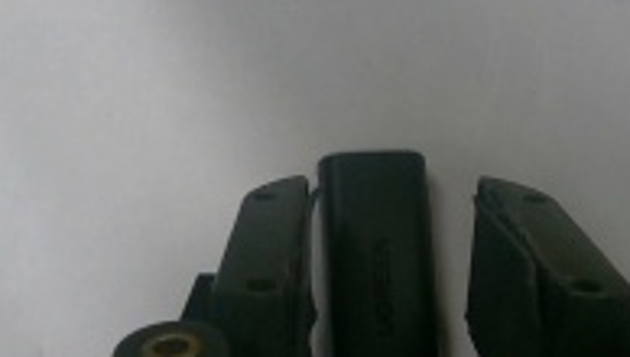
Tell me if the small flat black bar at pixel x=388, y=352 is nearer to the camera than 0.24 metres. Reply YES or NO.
YES
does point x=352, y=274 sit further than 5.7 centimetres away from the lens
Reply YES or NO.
YES
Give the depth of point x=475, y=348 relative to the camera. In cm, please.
10.4 centimetres
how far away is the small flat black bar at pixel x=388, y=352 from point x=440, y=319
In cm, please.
1.5 centimetres
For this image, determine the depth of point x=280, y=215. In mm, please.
89 millimetres
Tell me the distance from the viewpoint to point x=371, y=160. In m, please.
0.103 metres
